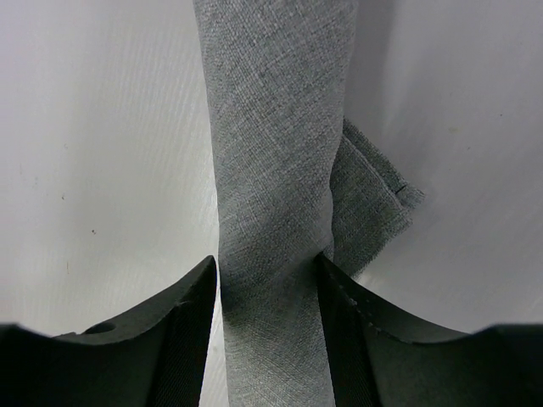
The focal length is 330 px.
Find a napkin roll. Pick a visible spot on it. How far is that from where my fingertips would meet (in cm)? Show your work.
Where the fingertips would meet: pixel (265, 250), depth ≈ 14.9 cm
Napkin roll: pixel (271, 161), depth ≈ 11.4 cm
Ahead = object depth − fingertip depth = 11.4 − 14.9 = -3.5 cm
Right of the fingertips ≈ 0.3 cm
Down from the fingertips ≈ -3.5 cm
Distance = √(ahead² + right² + down²) = √((-3.5)² + 0.3² + (-3.5)²) = 5.0 cm
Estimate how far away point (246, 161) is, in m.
0.116
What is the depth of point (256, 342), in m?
0.133
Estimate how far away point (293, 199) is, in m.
0.118
